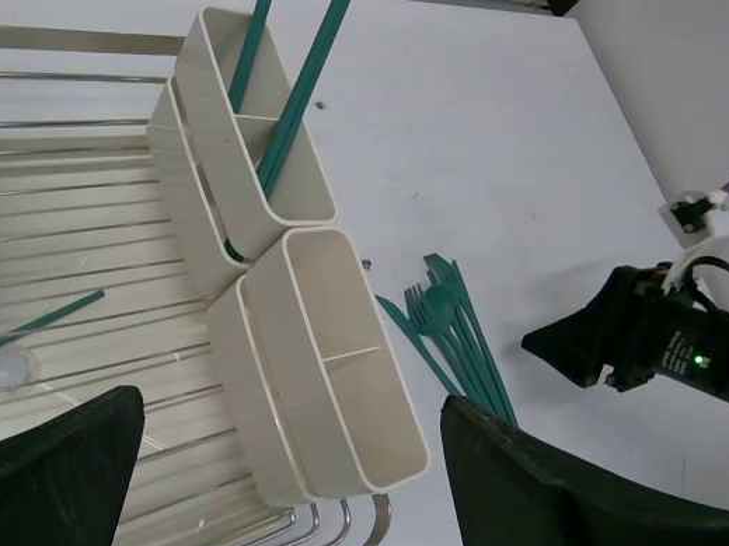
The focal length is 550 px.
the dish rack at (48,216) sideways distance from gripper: Left 176 mm.
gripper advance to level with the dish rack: 221 mm.
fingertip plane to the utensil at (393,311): 259 mm.
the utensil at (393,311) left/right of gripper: Right.
